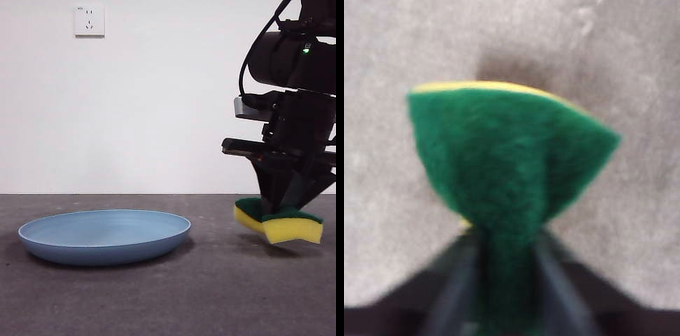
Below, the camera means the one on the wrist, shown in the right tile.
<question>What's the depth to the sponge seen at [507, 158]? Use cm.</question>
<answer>11.7 cm</answer>
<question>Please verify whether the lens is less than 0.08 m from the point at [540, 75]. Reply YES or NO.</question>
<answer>NO</answer>
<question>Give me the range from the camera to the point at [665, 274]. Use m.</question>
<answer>0.163 m</answer>
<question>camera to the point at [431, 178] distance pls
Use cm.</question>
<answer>12.5 cm</answer>
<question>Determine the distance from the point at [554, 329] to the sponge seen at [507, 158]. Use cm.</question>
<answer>5.8 cm</answer>
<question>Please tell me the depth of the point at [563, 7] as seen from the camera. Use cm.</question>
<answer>15.8 cm</answer>
